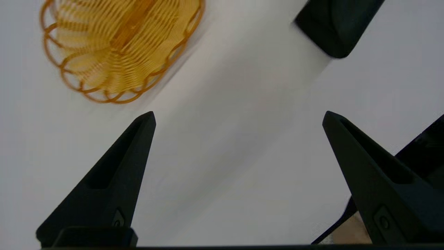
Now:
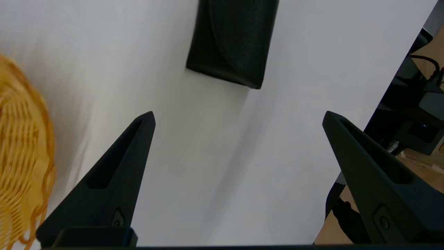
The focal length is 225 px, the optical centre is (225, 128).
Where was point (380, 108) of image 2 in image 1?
[423, 139]
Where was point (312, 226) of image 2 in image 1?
[330, 214]
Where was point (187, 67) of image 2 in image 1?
[295, 20]
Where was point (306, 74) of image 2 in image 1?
[379, 69]
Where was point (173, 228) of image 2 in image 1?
[220, 154]
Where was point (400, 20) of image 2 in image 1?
out of view
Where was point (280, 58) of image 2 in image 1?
[365, 46]
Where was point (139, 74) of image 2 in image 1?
[258, 12]
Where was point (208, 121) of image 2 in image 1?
[289, 73]
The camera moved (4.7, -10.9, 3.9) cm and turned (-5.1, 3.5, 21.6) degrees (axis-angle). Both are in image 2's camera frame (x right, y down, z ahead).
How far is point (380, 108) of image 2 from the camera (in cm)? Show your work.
Same point in image 1: (423, 139)
Lens distortion: small
With the camera's turn undone = (423, 139) rotated by (5.1, -3.5, -21.6) degrees = (390, 51)
Disparity in y = 51 - 108 = -57 px
Pixels from centre = 51 - 128 = -77 px
Depth = (focal length * move down - pixels from centre * move ahead) / disparity = (225 * (-10.9) - (-77) * 3.9) / (-57) = (-2452.5 - (-300.3)) / (-57) = -2152.2 / (-57) = 37.8 cm
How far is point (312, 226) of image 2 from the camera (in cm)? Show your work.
Same point in image 1: (330, 214)
Lens distortion: small
With the camera's turn undone = (330, 214) rotated by (5.1, -3.5, -21.6) degrees = (331, 151)
Disparity in y = 151 - 226 = -75 px
Pixels from centre = 151 - 128 = 23 px
Depth = (focal length * move down - pixels from centre * move ahead) / disparity = (225 * (-10.9) - 23 * 3.9) / (-75) = (-2452.5 - 89.7) / (-75) = -2542.2 / (-75) = 33.9 cm
